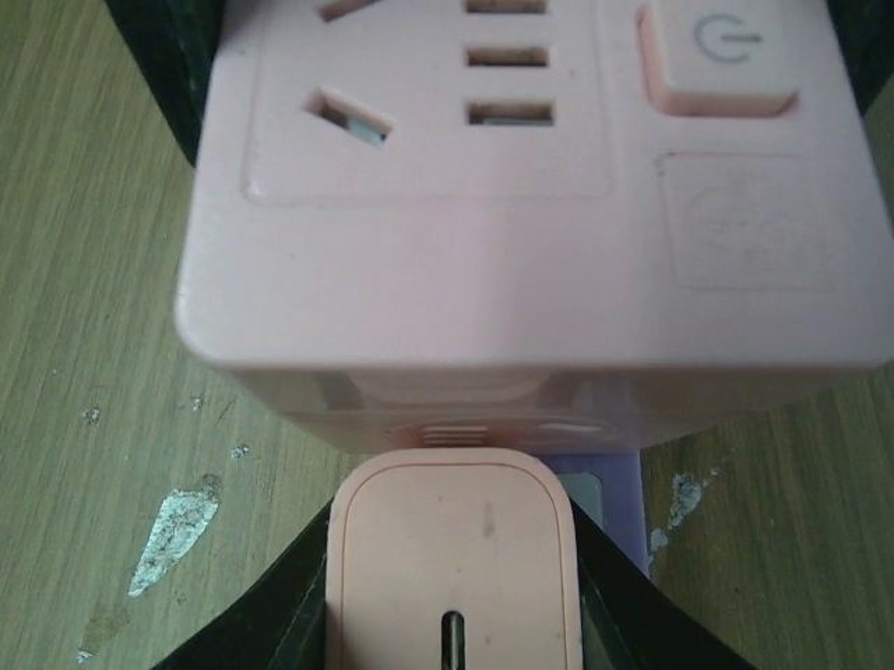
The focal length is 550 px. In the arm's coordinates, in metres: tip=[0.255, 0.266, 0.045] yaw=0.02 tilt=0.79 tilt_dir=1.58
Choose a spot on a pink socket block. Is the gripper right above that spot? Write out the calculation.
Pink socket block: at (541, 229)
Where the gripper would land: (451, 524)
Offset right in the picture: about 0.007 m
Offset up in the picture: about 0.022 m
Picture right, in the arm's axes = (cos(yaw), sin(yaw)) = (cos(0.02), sin(0.02)) = (1.000, 0.020)
Picture up, in the arm's axes = (-sin(yaw), cos(yaw)) = (-0.020, 1.000)
Move = offset right * picture right + offset up * picture up = 0.007 * (1.000, 0.020) + 0.022 * (-0.020, 1.000) = (0.007, 0.022) m
New position = tip + move = (0.255, 0.266) + (0.007, 0.022) = (0.262, 0.288) m
Distance to move = sqrt(0.007^2 + 0.022^2) = 0.023 m
Lined up (within 0.02 m)? 0.023 >= 0.02, so no
